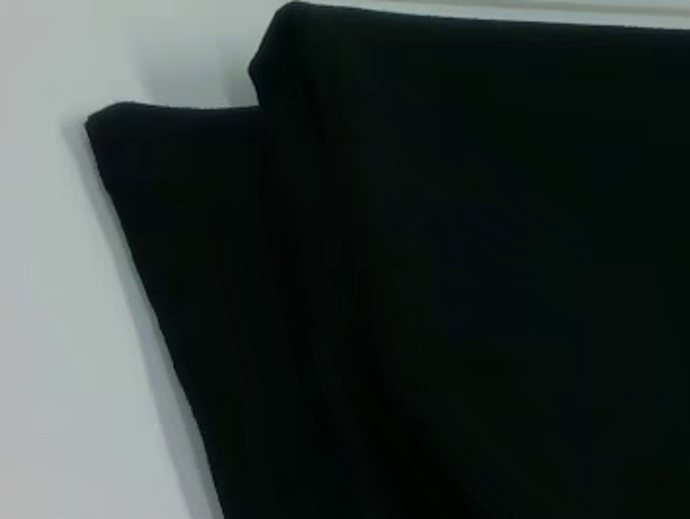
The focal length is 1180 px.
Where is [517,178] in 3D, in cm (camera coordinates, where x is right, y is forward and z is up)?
(4.7, 32.1, 2.2)

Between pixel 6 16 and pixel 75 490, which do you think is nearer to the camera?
pixel 75 490

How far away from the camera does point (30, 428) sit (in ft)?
0.768

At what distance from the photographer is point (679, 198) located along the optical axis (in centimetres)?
33.9

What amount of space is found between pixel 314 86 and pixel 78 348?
93 millimetres

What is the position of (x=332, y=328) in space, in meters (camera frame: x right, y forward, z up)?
(-0.003, 0.262, -0.015)

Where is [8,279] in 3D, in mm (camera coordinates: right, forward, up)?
(-72, 254, -4)

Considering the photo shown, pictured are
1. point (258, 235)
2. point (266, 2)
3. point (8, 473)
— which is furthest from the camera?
point (266, 2)

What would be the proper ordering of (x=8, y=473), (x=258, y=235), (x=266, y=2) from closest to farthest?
(x=8, y=473) → (x=258, y=235) → (x=266, y=2)

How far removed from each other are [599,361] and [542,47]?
11.5cm

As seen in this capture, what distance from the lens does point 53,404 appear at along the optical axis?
0.239 meters

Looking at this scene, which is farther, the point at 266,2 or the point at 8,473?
the point at 266,2

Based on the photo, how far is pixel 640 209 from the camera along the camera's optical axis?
1.084 ft

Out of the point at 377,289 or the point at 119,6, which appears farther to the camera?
the point at 119,6

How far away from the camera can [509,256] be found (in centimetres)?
30.0

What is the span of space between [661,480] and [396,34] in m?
0.143

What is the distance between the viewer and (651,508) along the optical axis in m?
0.266

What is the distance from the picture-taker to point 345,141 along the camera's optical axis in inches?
11.36

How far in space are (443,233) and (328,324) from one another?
45mm

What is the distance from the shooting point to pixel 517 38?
360 mm

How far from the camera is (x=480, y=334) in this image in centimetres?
27.7

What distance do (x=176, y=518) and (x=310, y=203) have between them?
84 mm

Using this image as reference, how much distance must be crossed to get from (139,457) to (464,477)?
0.212 feet
